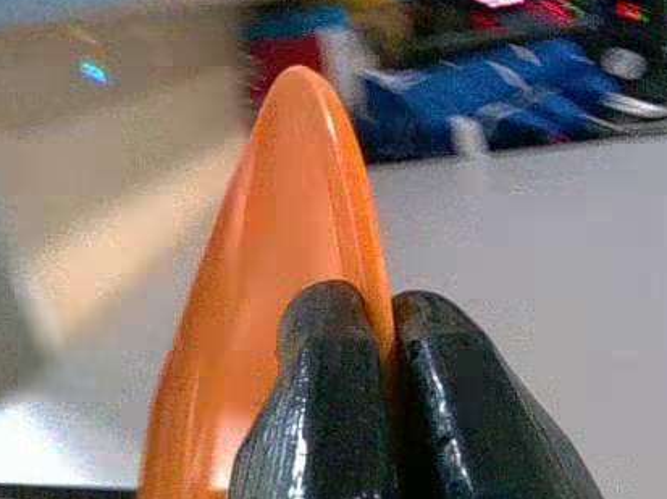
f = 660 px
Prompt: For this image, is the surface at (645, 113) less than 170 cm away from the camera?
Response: Yes

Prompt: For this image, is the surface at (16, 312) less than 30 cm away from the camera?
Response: No

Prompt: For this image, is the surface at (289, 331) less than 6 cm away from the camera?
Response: No

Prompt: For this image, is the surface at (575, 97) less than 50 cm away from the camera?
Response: No

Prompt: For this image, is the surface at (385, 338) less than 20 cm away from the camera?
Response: Yes

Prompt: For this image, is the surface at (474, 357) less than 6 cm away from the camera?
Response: No

